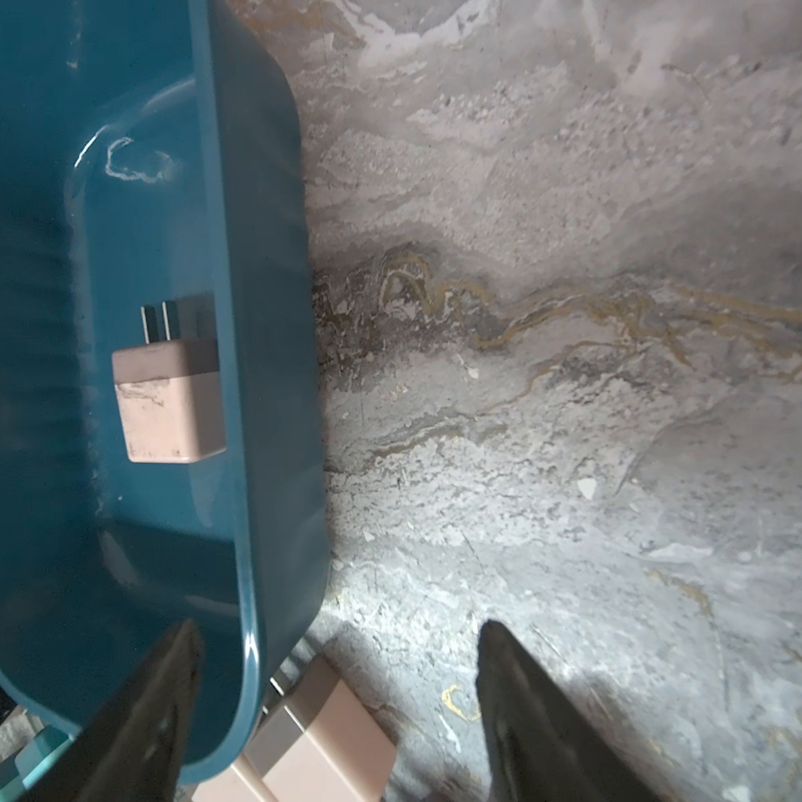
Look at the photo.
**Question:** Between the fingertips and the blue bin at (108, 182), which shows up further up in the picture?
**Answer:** the blue bin at (108, 182)

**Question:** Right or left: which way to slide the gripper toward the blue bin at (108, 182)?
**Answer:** left

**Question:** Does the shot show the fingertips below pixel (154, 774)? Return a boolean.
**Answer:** false

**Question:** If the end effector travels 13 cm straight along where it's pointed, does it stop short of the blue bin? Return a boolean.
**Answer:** true

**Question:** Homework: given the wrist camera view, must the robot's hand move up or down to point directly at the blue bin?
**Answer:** up

